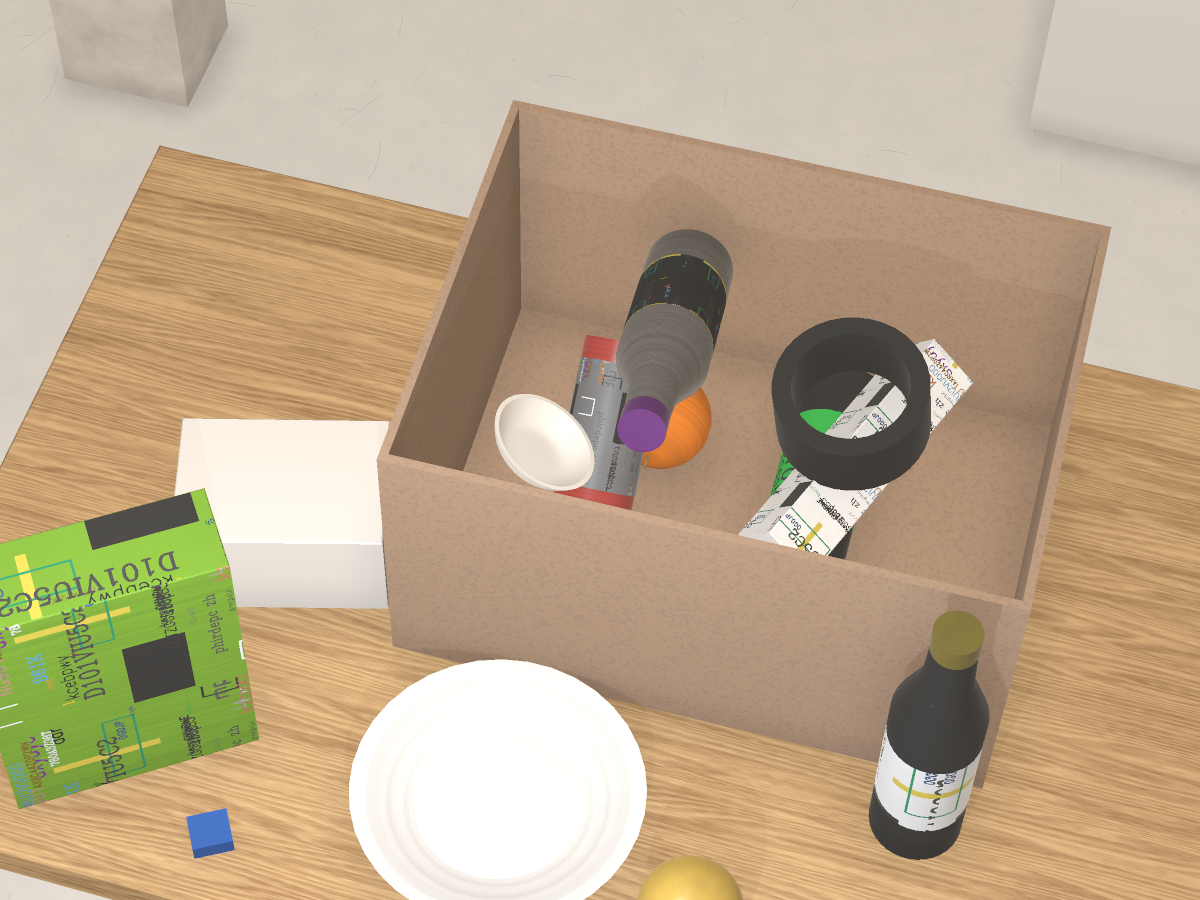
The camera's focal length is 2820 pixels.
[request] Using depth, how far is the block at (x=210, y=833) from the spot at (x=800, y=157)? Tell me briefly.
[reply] roughly 1.6 m
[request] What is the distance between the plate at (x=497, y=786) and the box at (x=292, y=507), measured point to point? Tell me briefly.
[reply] Around 0.2 m, point to point.
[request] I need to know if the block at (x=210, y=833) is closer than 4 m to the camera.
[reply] yes
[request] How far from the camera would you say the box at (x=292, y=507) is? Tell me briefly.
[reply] Roughly 1.8 m.
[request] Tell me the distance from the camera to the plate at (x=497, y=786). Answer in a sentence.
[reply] It's 1.8 m away.
